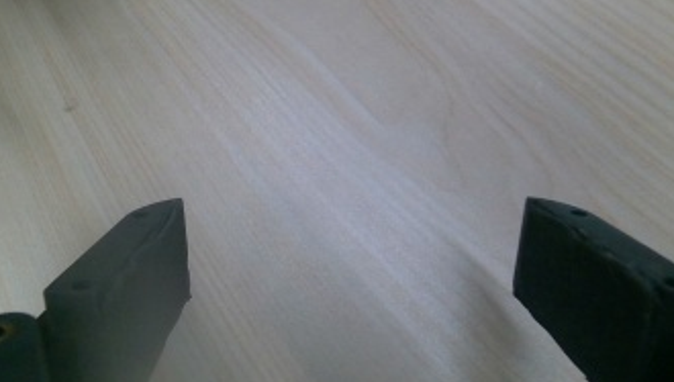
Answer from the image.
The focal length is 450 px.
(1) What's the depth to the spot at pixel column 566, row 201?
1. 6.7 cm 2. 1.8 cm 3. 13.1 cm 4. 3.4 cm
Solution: 3
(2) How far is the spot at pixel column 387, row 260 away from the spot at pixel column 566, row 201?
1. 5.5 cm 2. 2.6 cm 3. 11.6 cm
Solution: 1
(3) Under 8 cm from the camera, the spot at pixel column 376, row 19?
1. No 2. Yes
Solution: 1
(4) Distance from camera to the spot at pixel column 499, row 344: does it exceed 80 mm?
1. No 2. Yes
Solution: 2
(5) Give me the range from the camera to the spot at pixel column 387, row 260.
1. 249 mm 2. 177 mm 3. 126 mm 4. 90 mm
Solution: 3
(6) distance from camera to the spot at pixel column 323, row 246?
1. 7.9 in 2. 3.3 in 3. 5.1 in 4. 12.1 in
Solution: 3
